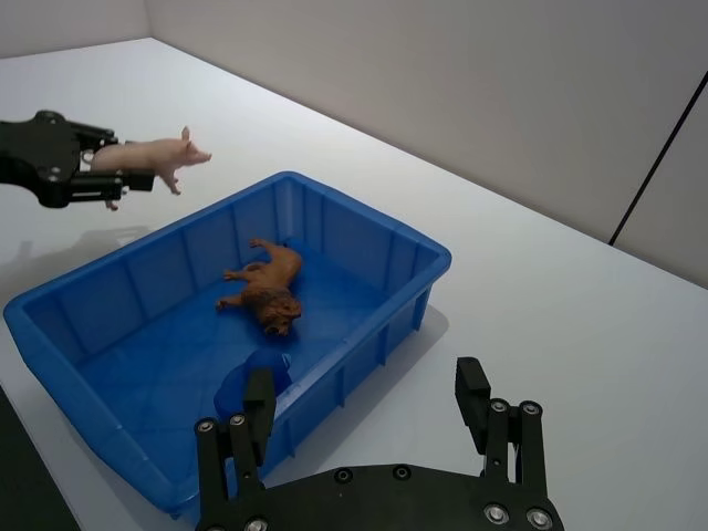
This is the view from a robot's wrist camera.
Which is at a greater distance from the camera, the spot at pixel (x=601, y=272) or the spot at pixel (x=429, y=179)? The spot at pixel (x=429, y=179)
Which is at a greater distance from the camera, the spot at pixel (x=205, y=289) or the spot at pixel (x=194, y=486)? The spot at pixel (x=205, y=289)
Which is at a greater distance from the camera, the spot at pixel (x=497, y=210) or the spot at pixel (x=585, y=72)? The spot at pixel (x=497, y=210)
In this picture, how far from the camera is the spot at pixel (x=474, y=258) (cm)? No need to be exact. Approximately 44 cm
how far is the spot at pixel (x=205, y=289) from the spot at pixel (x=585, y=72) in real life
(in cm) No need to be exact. Approximately 41 cm
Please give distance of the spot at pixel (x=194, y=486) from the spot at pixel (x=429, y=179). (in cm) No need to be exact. Approximately 44 cm
